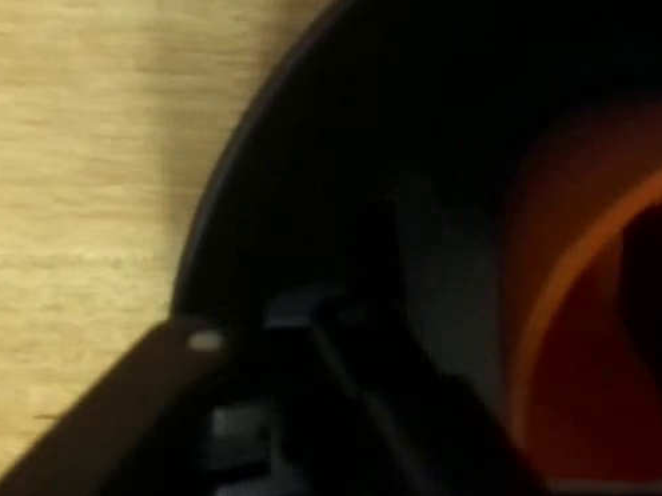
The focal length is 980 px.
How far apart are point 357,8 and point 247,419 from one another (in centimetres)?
6.7

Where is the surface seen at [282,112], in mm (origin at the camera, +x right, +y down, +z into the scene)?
(-8, -22, 158)

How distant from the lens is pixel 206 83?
0.683 ft

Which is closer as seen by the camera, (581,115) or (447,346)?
(581,115)

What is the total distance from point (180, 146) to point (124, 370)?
0.105 m

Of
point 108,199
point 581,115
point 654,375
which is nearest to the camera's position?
point 654,375

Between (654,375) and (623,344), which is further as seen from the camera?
(623,344)

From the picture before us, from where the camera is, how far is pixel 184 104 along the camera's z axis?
210mm

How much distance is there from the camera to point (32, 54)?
0.206m

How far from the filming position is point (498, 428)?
0.321 feet

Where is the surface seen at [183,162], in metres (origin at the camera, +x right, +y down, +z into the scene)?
(-0.032, -0.019, 0.214)

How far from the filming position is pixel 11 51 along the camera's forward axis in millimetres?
206

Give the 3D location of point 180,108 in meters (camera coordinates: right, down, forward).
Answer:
(-0.032, -0.030, 0.210)

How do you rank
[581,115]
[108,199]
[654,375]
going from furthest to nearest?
[108,199], [581,115], [654,375]

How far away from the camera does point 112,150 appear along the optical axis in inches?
8.39

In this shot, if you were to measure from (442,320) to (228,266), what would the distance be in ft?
0.214

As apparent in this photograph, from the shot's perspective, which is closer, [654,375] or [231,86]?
[654,375]

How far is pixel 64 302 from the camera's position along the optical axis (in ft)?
0.738

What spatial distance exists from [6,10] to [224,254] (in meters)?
0.081

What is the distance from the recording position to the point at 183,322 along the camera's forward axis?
0.401ft

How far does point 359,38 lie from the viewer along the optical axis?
163 millimetres

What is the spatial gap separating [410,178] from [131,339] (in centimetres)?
7.5

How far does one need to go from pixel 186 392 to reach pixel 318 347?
20 millimetres
